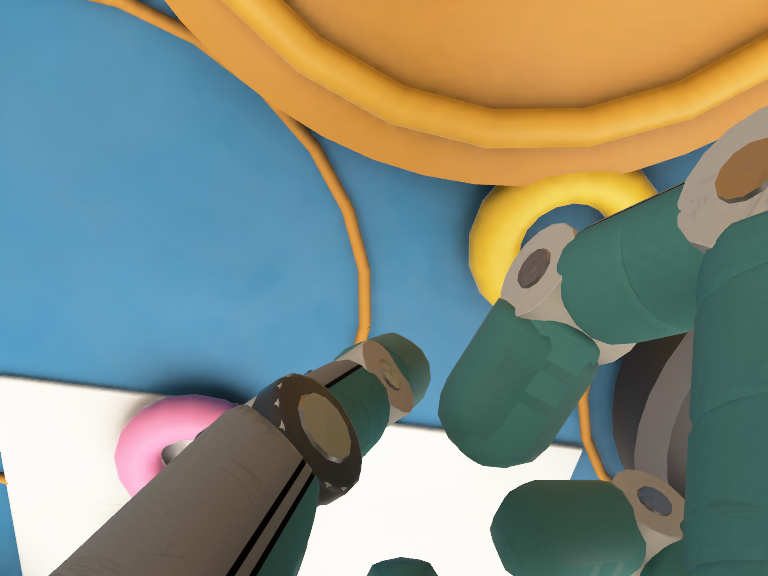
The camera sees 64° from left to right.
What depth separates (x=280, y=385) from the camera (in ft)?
0.267

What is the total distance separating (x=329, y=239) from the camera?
0.634 feet

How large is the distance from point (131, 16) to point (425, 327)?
0.127 metres

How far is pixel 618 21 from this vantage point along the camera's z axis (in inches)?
5.78

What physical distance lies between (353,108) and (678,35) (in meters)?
0.081

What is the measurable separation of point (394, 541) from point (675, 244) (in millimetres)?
224

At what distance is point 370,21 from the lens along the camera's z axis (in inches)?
5.75

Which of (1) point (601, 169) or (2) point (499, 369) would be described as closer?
(2) point (499, 369)

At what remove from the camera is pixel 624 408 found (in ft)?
0.690

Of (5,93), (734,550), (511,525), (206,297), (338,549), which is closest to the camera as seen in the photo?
(734,550)

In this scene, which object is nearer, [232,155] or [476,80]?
[476,80]

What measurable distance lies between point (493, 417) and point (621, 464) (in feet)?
0.597

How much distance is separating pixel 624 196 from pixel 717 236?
117mm

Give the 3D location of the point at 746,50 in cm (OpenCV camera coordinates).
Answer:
(8.7, -5.7, 14.7)

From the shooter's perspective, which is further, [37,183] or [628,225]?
[37,183]

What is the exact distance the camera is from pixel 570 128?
15.2cm

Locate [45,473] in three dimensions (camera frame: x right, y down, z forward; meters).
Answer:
(-0.131, 0.072, 0.237)

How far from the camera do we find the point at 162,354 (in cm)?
21.4

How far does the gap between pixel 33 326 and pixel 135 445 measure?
2.10 inches

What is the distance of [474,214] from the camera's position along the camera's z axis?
0.190 meters

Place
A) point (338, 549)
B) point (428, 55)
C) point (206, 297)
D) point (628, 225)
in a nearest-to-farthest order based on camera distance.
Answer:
point (628, 225)
point (428, 55)
point (206, 297)
point (338, 549)

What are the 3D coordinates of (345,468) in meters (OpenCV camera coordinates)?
(-0.005, 0.024, 0.082)

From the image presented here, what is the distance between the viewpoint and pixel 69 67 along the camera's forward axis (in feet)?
0.549
